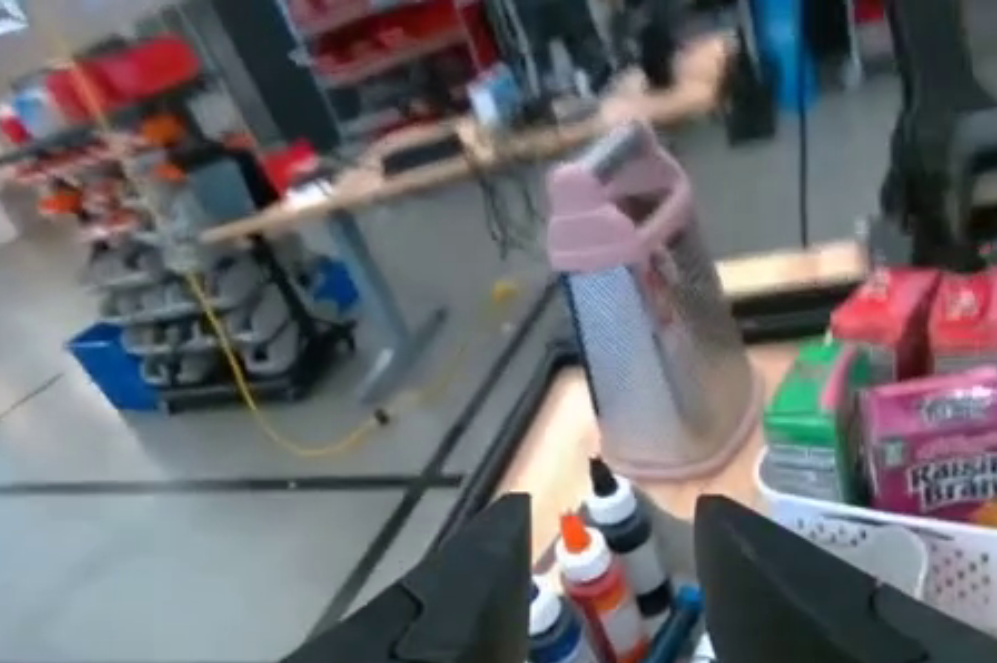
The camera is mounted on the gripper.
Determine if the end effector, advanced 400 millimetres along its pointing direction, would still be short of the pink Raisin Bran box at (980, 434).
no
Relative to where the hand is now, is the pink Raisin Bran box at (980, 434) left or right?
right
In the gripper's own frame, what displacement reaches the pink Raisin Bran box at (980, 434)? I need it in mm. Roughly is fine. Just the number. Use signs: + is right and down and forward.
(+193, +73, +219)
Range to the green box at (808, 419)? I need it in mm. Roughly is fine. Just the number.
371
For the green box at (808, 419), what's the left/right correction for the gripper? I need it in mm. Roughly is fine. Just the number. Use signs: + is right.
+122
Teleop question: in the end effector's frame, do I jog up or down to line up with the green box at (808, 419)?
down
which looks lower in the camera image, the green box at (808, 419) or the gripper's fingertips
the gripper's fingertips
